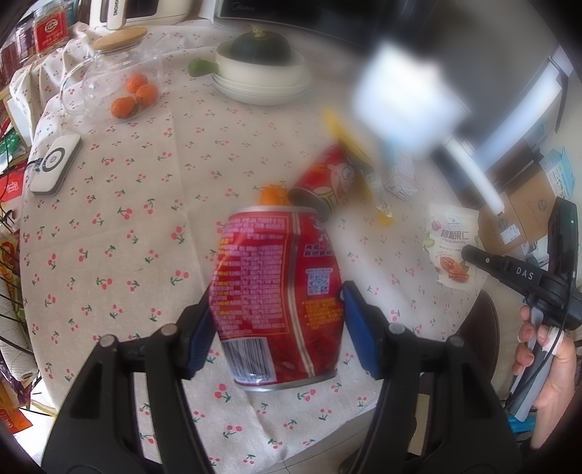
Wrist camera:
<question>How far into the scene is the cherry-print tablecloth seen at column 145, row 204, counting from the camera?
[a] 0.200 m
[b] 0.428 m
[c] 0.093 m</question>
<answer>[a] 0.200 m</answer>
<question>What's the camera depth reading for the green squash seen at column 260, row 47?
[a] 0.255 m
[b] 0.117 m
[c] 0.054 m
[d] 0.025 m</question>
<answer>[a] 0.255 m</answer>
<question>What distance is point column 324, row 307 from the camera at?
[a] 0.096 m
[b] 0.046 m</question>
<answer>[a] 0.096 m</answer>
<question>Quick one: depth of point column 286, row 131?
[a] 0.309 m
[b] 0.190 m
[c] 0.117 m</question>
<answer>[a] 0.309 m</answer>
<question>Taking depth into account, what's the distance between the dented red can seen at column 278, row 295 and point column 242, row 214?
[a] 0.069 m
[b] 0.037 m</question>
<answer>[b] 0.037 m</answer>
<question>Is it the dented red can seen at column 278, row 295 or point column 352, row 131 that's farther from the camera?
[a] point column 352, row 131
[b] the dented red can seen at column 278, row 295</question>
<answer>[a] point column 352, row 131</answer>
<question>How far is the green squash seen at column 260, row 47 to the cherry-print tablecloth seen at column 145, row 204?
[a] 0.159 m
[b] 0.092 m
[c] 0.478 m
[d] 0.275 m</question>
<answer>[d] 0.275 m</answer>
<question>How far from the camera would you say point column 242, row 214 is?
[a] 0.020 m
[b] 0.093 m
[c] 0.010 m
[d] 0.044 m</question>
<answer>[b] 0.093 m</answer>
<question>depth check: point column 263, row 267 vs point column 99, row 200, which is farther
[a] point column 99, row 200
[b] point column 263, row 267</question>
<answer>[a] point column 99, row 200</answer>
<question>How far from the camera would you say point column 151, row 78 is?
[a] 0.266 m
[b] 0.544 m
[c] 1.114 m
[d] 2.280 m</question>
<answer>[a] 0.266 m</answer>
